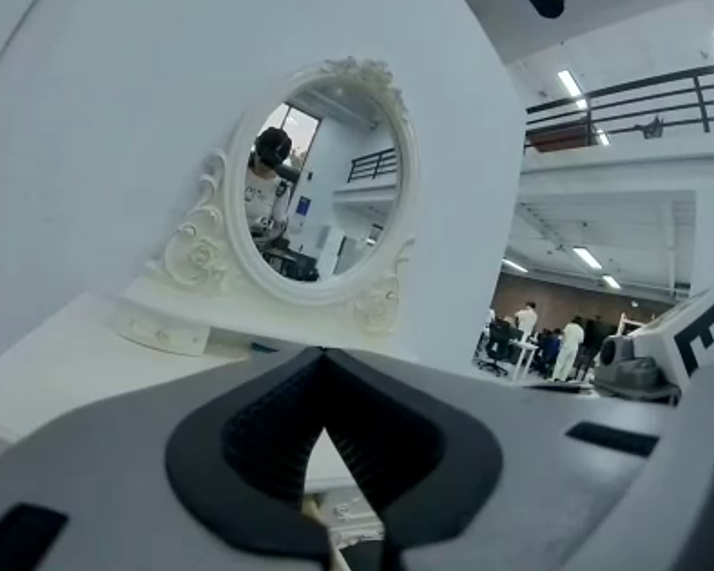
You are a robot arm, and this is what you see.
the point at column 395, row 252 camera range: 31.4 in.
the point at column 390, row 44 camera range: 25.5 in.
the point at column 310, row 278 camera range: 28.0 in.
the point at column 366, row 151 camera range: 28.8 in.
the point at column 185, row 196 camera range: 20.8 in.
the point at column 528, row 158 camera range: 110.4 in.
